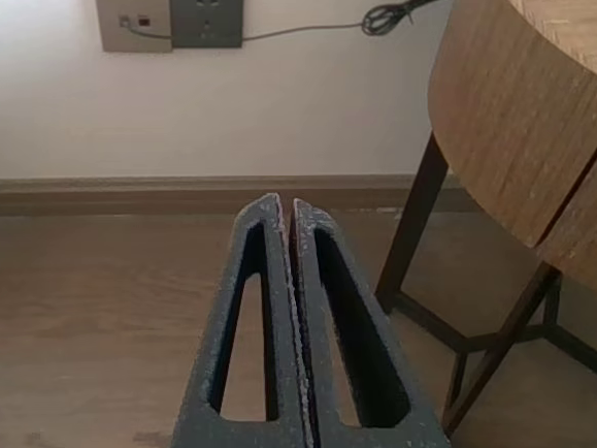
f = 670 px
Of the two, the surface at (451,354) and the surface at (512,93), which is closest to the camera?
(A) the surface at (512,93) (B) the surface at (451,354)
(A) the surface at (512,93)
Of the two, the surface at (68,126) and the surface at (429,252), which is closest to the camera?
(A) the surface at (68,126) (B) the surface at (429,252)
(A) the surface at (68,126)
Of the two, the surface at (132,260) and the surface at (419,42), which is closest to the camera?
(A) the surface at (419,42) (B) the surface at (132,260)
(A) the surface at (419,42)
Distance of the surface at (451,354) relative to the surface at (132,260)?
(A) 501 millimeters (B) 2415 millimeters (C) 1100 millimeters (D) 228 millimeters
(A) 501 millimeters
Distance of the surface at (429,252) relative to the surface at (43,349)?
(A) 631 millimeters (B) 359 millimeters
(A) 631 millimeters
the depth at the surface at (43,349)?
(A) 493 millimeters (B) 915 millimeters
(B) 915 millimeters
